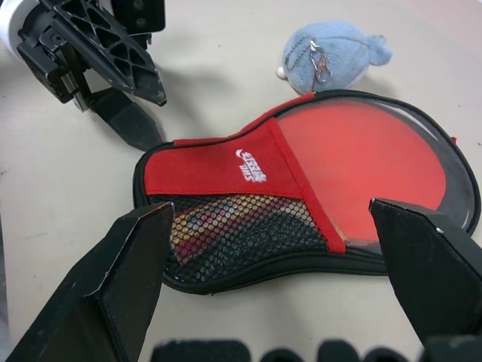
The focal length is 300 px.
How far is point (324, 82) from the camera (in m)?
0.254
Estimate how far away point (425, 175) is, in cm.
22.8
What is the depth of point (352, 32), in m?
0.246
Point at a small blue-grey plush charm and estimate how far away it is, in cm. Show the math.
Position in the image: (328, 54)
Opposite edges: (283, 62), (385, 47)
Span in pixels = sqrt((385 - 283)**2 + (62 - 47)**2) = 103 px
Physical span ~ 8.5 cm
Distance from the camera = focal length * physical span / span in pixels = 300 * 8.5 / 103 = 24.8 cm
